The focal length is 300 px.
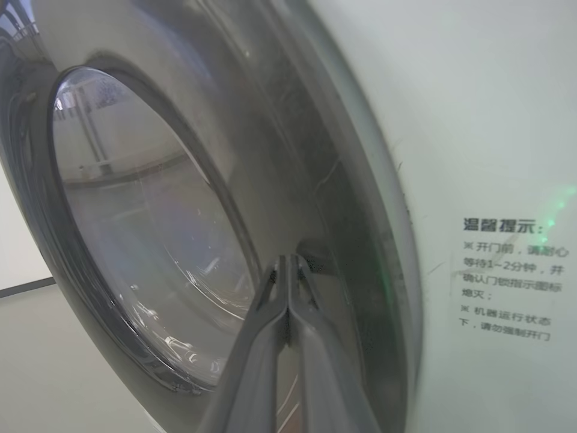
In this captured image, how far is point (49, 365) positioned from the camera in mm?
768

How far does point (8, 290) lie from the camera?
1.16m

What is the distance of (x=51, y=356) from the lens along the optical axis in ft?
2.63

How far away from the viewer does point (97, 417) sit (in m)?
0.59

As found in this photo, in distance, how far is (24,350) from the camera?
0.82m

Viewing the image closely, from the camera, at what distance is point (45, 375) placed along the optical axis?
0.73m

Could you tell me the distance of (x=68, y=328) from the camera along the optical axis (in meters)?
0.91
